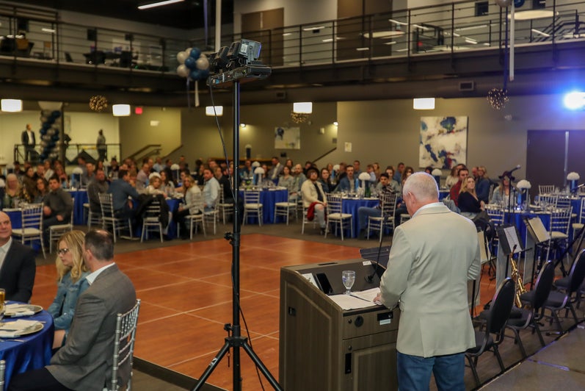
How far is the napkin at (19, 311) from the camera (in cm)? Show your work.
Endpoints: (3, 313), (35, 312)
True size ≈ 19.0 cm
Size in pixels = sqrt((35 - 3)^2 + (313 - 312)^2) = 32 px
Focal length ≈ 640 px
Depth = focal length * true size / size in pixels = 640 * 19.0 / 32 = 380.0 cm
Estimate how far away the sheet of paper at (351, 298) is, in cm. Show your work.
Endpoints: (328, 297), (379, 289)
True size ≈ 28.1 cm
Size in pixels = sqrt((379 - 328)^2 + (297 - 289)^2) = 52 px
Depth = focal length * true size / size in pixels = 640 * 28.1 / 52 = 345.8 cm
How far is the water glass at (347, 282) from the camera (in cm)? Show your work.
Endpoints: (348, 270), (348, 294)
True size ≈ 13.5 cm
Size in pixels = 294 - 270 = 24 px
Depth = focal length * true size / size in pixels = 640 * 13.5 / 24 = 360.0 cm
